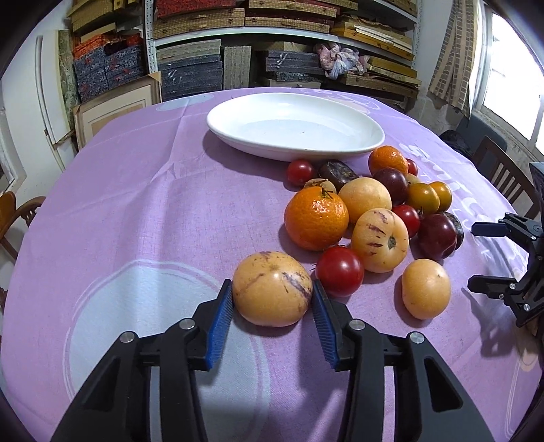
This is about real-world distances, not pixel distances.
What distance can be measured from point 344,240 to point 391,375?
110mm

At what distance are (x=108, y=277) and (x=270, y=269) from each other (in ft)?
0.443

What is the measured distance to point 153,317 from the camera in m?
0.113

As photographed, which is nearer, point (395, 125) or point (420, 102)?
point (395, 125)

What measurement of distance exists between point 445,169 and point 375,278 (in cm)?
32.7

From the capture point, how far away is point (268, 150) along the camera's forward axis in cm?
19.6

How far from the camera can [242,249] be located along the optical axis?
154 millimetres

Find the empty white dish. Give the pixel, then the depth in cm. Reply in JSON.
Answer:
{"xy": [295, 126], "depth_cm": 29.8}

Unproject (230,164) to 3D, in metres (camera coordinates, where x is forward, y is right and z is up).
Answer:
(0.229, -0.049, 0.077)

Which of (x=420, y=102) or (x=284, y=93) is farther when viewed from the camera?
(x=420, y=102)

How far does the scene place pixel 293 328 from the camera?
117mm

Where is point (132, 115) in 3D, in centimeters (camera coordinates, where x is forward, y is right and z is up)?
(43.0, -40.3, 33.1)

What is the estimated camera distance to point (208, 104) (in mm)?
417

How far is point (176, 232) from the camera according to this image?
0.161m

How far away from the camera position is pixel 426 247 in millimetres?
142

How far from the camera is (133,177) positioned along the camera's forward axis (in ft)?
0.709

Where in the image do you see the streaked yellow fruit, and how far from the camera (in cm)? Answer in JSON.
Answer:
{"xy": [272, 289], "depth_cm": 9.8}

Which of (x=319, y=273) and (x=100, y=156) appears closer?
(x=319, y=273)

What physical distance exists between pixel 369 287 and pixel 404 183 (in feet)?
0.341
